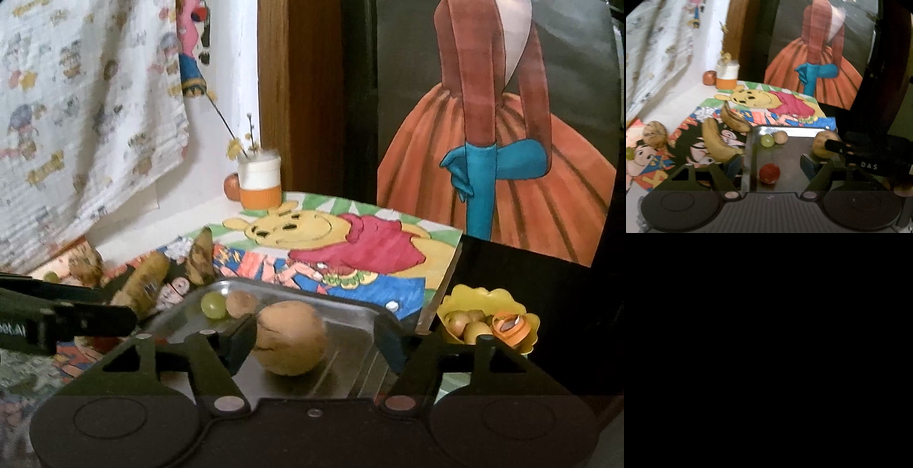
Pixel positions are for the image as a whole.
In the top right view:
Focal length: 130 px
the red fruit @ (769, 172)_width	1.2 inches
the small brown fruit @ (781, 137) physical width	1.1 inches
the green grape @ (767, 141) breadth	1.0 inches
closest to lens, the red fruit @ (769, 172) or the small brown fruit @ (781, 137)	the red fruit
